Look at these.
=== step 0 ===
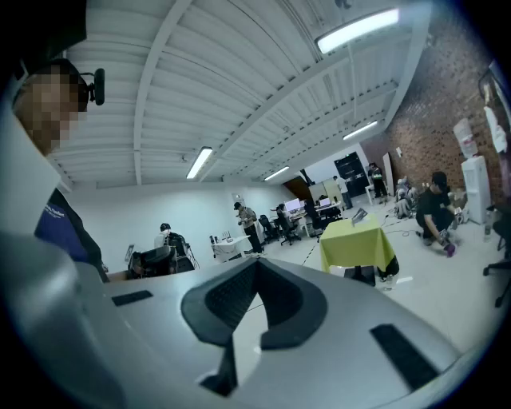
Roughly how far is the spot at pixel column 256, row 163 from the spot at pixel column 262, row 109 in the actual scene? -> 5.02 m.
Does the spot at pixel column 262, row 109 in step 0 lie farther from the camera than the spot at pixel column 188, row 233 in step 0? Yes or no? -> No.
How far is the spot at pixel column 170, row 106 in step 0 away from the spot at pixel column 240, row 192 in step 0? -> 8.02 m.
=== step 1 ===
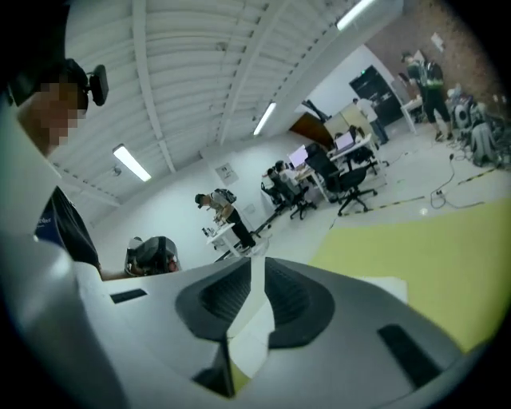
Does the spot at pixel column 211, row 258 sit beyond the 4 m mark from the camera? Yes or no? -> Yes.
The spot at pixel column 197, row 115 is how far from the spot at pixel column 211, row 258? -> 8.07 m.
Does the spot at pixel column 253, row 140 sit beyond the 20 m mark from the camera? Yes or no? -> No.
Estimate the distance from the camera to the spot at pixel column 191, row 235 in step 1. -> 7.18 m.
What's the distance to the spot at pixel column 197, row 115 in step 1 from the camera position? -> 4.51 m.
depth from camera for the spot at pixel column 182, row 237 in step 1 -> 6.97 m.
